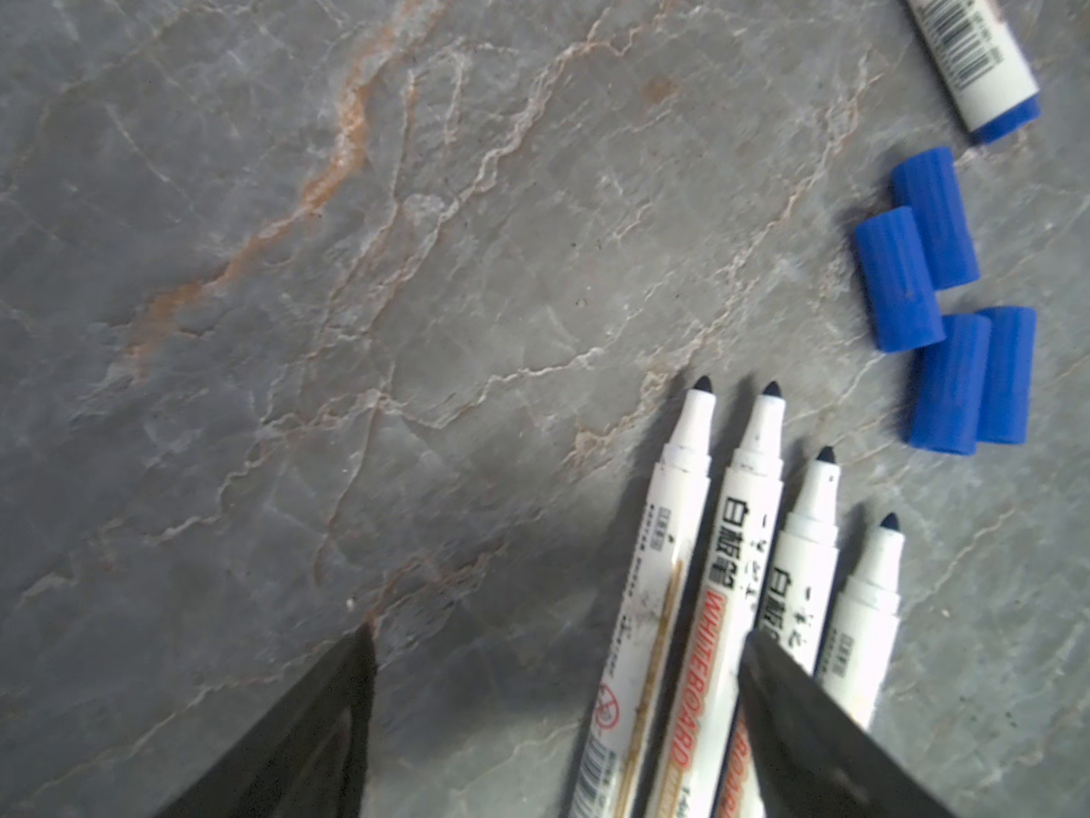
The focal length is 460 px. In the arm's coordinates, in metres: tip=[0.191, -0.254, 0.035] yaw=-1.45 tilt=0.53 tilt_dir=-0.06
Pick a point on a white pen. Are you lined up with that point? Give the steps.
White pen: pixel (620, 731)
Going straight down, the gripper lands at: (529, 618)
Offset right in the picture ≈ 0.021 m
Offset up in the picture ≈ -0.022 m
Picture right, in the arm's axes = (cos(yaw), sin(yaw)) = (cos(-1.45), sin(-1.45)) = (0.121, -0.993)
Picture up, in the arm's axes = (-sin(yaw), cos(yaw)) = (0.993, 0.121)
Move = offset right * picture right + offset up * picture up = 0.021 * (0.121, -0.993) + (-0.022) * (0.993, 0.121) = (-0.019, -0.024) m
New position = tip + move = (0.191, -0.254) + (-0.019, -0.024) = (0.172, -0.278) m
Length of the move = sqrt((-0.019)^2 + (-0.024)^2) = 0.031 m
Lined up (within 0.02 m)? 0.031 >= 0.02, so no
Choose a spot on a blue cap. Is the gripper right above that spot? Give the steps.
Blue cap: pixel (897, 277)
Going straight down, the gripper lands at: (529, 618)
Offset right in the picture ≈ 0.095 m
Offset up in the picture ≈ 0.082 m
Picture right, in the arm's axes = (cos(yaw), sin(yaw)) = (cos(-1.45), sin(-1.45)) = (0.121, -0.993)
Picture up, in the arm's axes = (-sin(yaw), cos(yaw)) = (0.993, 0.121)
Move = offset right * picture right + offset up * picture up = 0.095 * (0.121, -0.993) + 0.082 * (0.993, 0.121) = (0.093, -0.084) m
New position = tip + move = (0.191, -0.254) + (0.093, -0.084) = (0.284, -0.338) m
Length of the move = sqrt(0.093^2 + (-0.084)^2) = 0.125 m
Lined up (within 0.02 m)? 0.125 >= 0.02, so no
